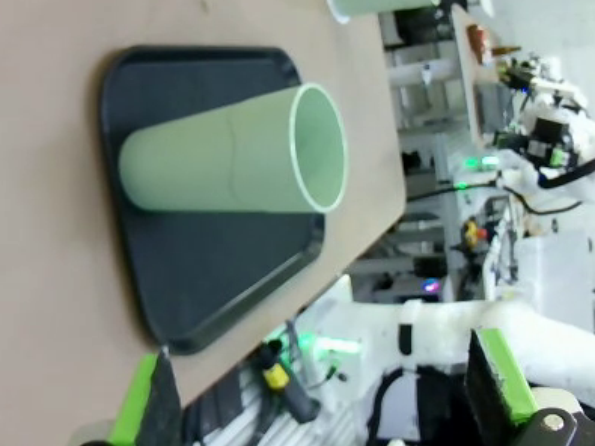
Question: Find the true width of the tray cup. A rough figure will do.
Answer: 3 inches

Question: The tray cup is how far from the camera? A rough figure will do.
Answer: 14 inches

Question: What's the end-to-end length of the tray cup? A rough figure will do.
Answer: 7 inches

